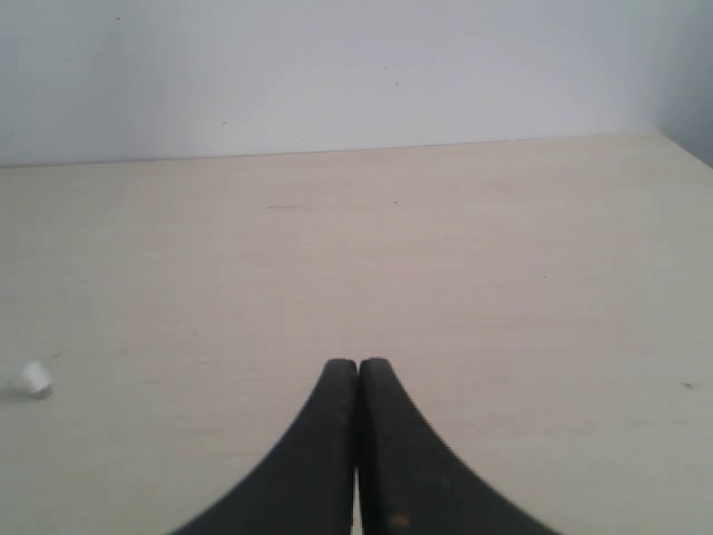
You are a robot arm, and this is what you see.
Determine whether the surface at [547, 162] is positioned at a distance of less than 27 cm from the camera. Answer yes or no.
No.

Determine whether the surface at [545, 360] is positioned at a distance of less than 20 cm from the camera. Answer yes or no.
No.

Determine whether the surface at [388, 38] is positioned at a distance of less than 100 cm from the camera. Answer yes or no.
Yes.

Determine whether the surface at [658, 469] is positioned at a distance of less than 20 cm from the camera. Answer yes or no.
No.

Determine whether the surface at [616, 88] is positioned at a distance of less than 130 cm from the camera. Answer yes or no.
Yes.

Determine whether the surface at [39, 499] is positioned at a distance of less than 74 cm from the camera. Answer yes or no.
Yes.

